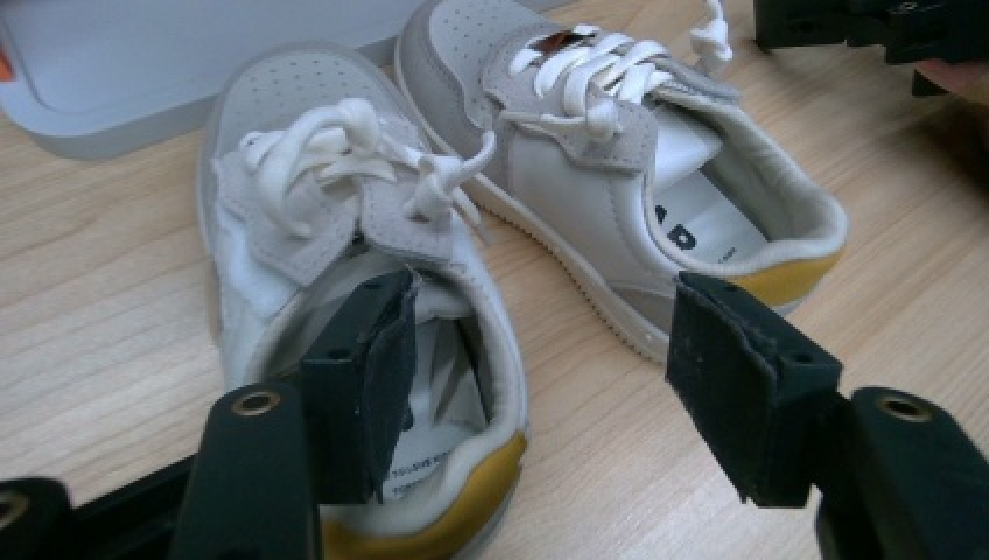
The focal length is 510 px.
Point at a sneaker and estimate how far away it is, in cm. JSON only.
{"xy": [637, 173], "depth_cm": 13.0}
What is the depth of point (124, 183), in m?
0.169
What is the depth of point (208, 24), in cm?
18.9
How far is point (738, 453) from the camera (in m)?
0.077
